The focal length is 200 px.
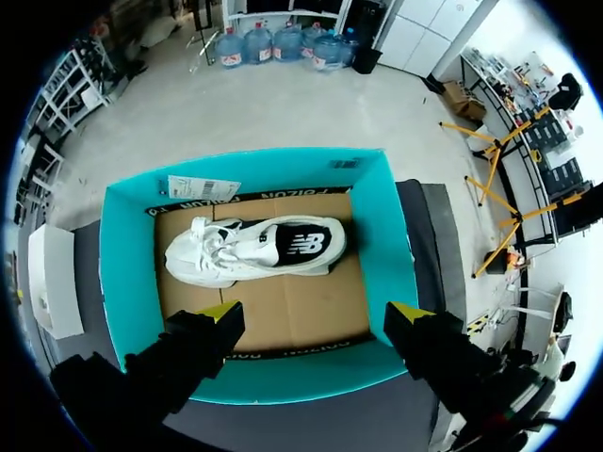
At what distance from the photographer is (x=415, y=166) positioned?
139.2cm

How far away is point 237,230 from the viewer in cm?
25.2

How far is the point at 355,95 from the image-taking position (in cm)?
147.5

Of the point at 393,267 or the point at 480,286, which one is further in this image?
the point at 480,286

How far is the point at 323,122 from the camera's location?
1.34 metres

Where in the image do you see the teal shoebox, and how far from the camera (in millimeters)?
[395,254], 232 millimeters

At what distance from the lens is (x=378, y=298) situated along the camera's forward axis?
288 mm

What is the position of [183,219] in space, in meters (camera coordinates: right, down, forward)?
(-0.247, -0.023, 0.313)

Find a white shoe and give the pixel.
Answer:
(253, 250)

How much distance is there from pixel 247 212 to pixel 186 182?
0.13m

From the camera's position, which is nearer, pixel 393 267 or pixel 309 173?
pixel 393 267

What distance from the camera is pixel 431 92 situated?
1757 mm

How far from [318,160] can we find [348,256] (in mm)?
180

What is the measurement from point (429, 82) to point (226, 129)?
8.676 ft

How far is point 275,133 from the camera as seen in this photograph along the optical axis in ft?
4.15

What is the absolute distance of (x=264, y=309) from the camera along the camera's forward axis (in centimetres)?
30.9

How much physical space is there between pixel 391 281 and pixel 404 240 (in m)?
0.07

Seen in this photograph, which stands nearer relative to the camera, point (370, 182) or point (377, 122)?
point (370, 182)

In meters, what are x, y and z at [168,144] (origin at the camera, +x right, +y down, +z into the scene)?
(-1.148, -0.685, 1.122)
